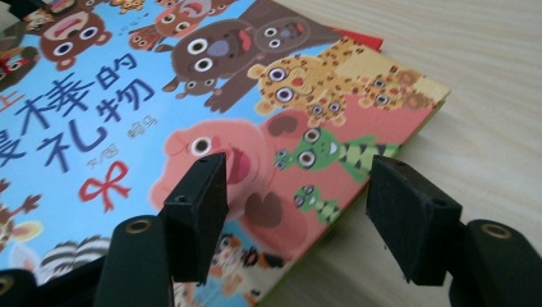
Is the camera more than 6 centimeters away from the cover seen at x=193, y=83?
=> yes
What is the range offset of the point at x=53, y=95 behind the point at x=253, y=109, in centimeters?
=> around 4.0 centimeters
Which is closer to where the photo was taken from, the point at x=334, y=50 or the point at x=92, y=183?
=> the point at x=92, y=183
The point at x=298, y=211 further away than the point at x=106, y=40?
=> no
Give me the depth of the point at x=353, y=120. [centimeters]
=> around 10.8 centimeters
how far is the point at x=353, y=120 from the cover seen at x=193, y=83 in real life
[centimeters]
=> around 8.5 centimeters
What distance is there between the point at x=334, y=50 and the point at x=92, y=183, in centimeters?
=> around 13.0 centimeters
